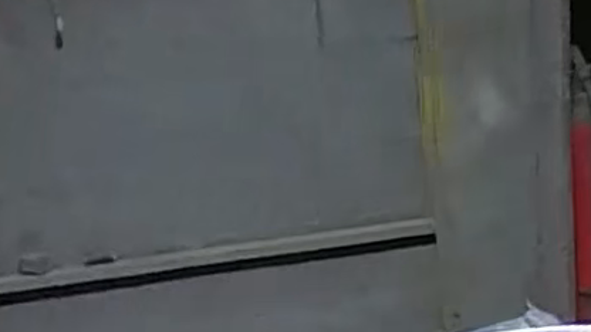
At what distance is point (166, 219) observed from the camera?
1.83 m

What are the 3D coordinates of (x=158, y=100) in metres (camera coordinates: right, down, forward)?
(-0.269, -0.129, 1.690)

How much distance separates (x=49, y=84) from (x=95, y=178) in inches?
9.51

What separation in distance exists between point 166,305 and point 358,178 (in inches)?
19.64

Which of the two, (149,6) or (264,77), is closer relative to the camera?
(149,6)

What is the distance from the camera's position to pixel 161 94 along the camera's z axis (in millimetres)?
1683

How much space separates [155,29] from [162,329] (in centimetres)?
56.6

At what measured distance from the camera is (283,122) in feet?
5.84

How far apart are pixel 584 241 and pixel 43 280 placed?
1.12 m

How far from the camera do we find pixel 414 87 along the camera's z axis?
5.559ft

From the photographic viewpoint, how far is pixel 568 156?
5.481 feet

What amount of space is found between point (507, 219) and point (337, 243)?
15.92 inches

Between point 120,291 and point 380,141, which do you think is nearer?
point 120,291

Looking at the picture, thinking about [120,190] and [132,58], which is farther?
[120,190]

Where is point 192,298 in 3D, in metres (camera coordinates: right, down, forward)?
(-0.197, 0.254, 1.622)

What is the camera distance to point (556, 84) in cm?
160.9

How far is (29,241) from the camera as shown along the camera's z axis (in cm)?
179.0

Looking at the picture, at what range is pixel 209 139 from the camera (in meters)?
1.78

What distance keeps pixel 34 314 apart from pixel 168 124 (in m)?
0.45

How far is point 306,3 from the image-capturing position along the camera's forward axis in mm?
1587

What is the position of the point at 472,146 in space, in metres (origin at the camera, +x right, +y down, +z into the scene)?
(0.357, -0.038, 1.721)
